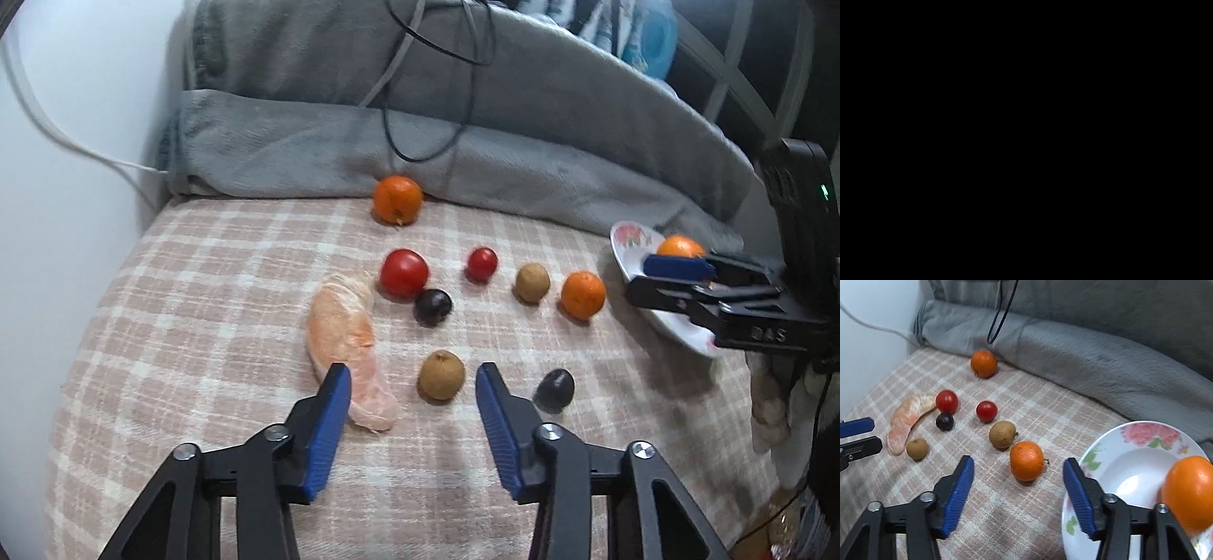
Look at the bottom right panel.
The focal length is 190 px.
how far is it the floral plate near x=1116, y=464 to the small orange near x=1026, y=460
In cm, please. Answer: I get 8.7 centimetres.
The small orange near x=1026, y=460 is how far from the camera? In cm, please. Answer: That's 15.7 centimetres.
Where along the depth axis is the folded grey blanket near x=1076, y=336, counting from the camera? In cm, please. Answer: 21.1 centimetres.
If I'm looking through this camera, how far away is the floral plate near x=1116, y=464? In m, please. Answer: Somewhere near 0.157 metres.
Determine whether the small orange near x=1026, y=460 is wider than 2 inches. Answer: nope
